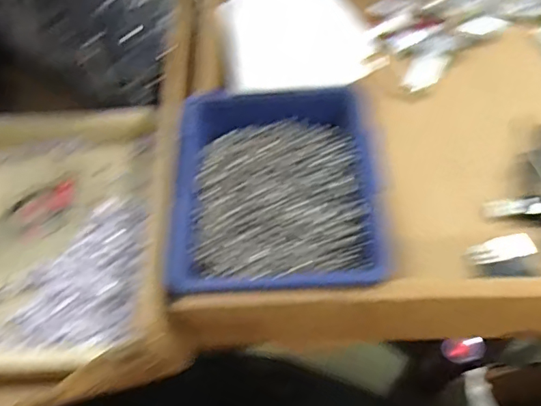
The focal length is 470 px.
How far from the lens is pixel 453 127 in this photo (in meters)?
0.370

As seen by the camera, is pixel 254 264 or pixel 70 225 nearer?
pixel 254 264

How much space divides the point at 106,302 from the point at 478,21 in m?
0.379

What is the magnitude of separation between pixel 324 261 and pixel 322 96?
0.381ft

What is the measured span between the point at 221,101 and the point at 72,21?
116 millimetres

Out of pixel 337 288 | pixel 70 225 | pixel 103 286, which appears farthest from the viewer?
pixel 70 225

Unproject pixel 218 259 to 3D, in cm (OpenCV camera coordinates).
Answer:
(-3.1, 3.3, 27.8)

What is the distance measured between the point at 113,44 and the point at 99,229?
5.32 inches

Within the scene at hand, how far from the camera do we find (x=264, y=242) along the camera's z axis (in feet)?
0.947

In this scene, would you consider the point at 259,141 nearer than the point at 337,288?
No

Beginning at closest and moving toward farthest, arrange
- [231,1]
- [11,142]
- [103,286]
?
[103,286] → [11,142] → [231,1]

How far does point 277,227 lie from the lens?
0.973 ft

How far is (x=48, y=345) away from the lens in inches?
11.08

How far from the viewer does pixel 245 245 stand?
286 mm

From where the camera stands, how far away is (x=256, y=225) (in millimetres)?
297

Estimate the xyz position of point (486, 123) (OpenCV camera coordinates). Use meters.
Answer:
(0.172, -0.063, 0.373)

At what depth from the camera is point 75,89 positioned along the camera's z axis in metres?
0.366

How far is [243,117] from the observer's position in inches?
12.61

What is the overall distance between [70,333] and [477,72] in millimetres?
371

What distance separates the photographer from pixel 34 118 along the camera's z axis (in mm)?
384

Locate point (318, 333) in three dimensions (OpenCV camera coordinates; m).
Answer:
(0.029, 0.080, 0.286)

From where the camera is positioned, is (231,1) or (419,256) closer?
(419,256)

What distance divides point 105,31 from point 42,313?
0.196 m
